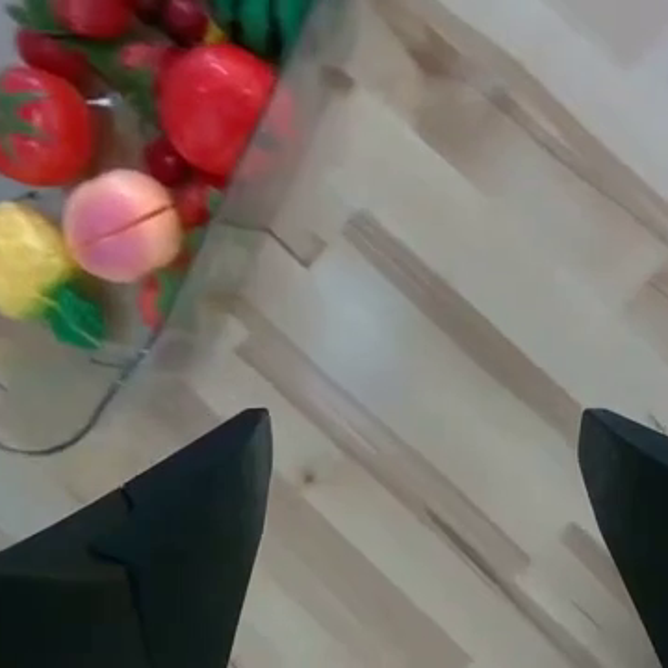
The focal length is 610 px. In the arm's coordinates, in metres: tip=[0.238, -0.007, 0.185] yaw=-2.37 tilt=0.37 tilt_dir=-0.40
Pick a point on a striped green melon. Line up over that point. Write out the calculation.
Striped green melon: pixel (258, 30)
Where the gripper would land: (464, 360)
Error right in the picture ≈ -0.088 m
Error up in the picture ≈ 0.145 m
Picture right, in the arm's axes = (cos(yaw), sin(yaw)) = (cos(-2.37), sin(-2.37)) = (-0.717, -0.697)
Picture up, in the arm's axes = (-sin(yaw), cos(yaw)) = (0.697, -0.717)
Move = error right · picture right + error up · picture up = -0.088 · (-0.717, -0.697) + 0.145 · (0.697, -0.717) = (0.164, -0.043) m
New position = tip + move = (0.238, -0.007) + (0.164, -0.043) = (0.402, -0.050) m
Distance to move = √(0.164² + (-0.043)²) = 0.170 m
Already lined up (within 0.02 m)? 0.170 ≥ 0.02, so no
